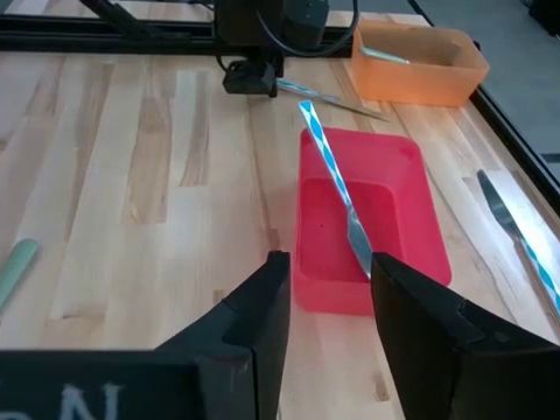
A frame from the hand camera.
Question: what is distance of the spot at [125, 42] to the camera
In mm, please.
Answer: 575 millimeters

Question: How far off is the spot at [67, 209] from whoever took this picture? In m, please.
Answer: 0.388 meters

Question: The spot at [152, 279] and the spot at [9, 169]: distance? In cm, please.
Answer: 21.4 centimeters

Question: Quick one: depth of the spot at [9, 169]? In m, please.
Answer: 0.416 meters

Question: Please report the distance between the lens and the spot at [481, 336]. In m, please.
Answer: 0.061 meters

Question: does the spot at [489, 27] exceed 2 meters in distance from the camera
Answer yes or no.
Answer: yes

